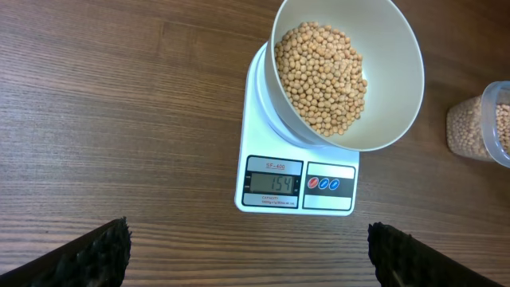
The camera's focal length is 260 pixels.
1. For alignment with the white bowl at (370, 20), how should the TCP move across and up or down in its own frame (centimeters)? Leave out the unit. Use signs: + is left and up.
[-12.4, 7.0]
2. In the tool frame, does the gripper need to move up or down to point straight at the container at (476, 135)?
down
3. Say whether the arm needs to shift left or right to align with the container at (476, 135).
right
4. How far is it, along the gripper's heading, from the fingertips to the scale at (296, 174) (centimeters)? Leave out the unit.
18.0
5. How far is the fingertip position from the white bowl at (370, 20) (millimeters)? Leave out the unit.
277
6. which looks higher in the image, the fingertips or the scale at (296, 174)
the scale at (296, 174)
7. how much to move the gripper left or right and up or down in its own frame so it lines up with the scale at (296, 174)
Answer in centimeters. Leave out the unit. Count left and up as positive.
[-4.6, -8.9]
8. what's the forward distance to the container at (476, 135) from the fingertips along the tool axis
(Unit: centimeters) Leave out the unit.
24.9
